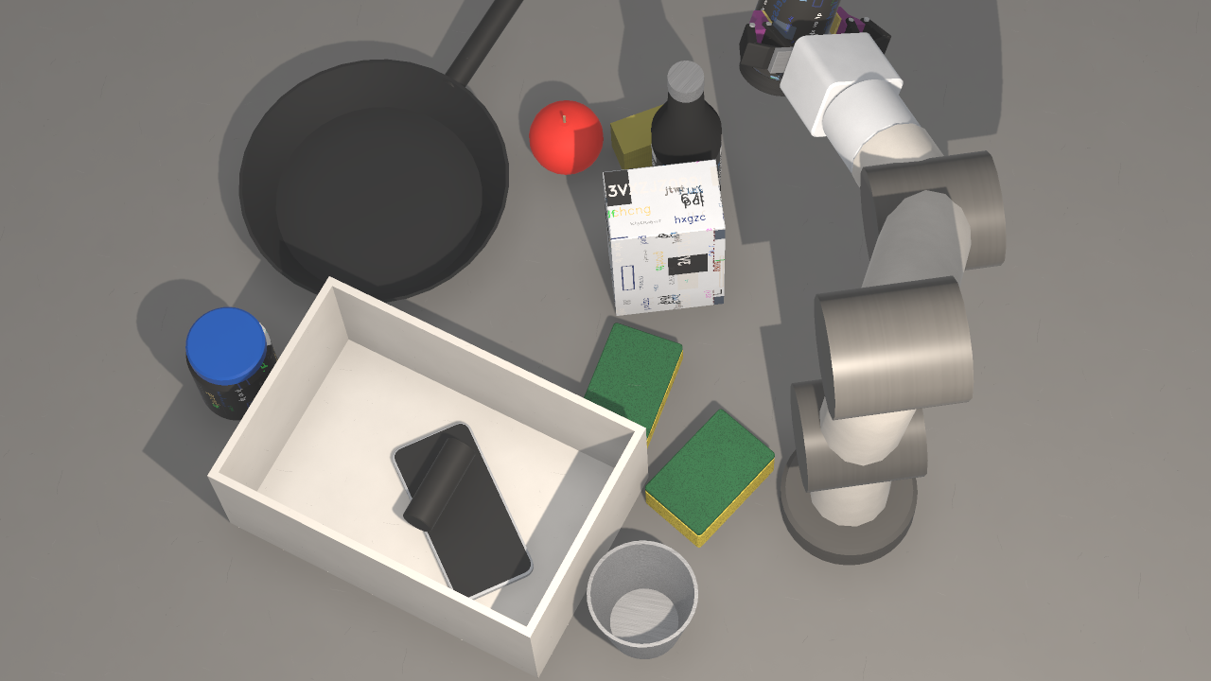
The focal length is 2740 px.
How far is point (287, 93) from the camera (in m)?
2.453
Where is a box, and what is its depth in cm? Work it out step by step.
Location: (665, 236)
Edges: (608, 244), (725, 230)
Apparent span = √((725 − 608)² + (244 − 230)²) = 118 px
True span ≈ 9.7 cm
Distance = focal length × true span / apparent span = 2740 × 9.7 / 118 = 225.2 cm
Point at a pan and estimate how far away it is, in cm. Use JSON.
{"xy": [378, 173], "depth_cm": 246.5}
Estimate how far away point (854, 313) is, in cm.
185.2
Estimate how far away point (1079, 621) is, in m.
2.288
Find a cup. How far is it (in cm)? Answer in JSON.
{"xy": [642, 598], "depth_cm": 230.4}
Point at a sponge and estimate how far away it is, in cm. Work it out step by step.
Location: (710, 478)
Edges: (668, 522), (751, 433)
Apparent span = √((751 − 668)² + (522 − 433)²) = 122 px
True span ≈ 10.4 cm
Distance = focal length × true span / apparent span = 2740 × 10.4 / 122 = 233.6 cm
